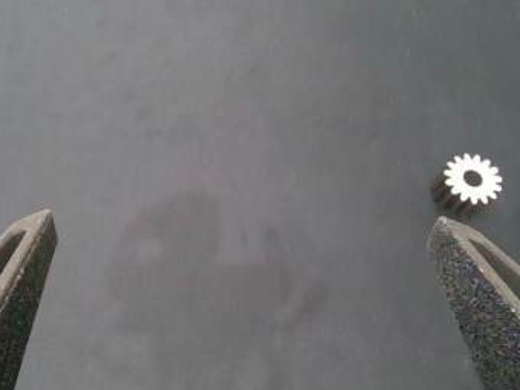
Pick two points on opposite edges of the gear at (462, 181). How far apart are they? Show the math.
Actual size ≈ 3.7 cm
Opposite edges: (445, 169), (487, 200)
Apparent size = sqrt((487 - 445)^2 + (200 - 169)^2) = 52 px
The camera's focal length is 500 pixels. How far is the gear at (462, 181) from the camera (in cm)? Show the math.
Depth = focal length * actual size / apparent size = 500 * 3.7 / 52 = 35.6 cm
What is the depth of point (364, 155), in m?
0.409
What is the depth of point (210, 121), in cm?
42.2
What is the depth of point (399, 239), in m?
0.382
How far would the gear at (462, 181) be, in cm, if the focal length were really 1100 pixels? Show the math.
Depth = focal length * actual size / apparent size = 1100 * 3.7 / 52 = 78.3 cm
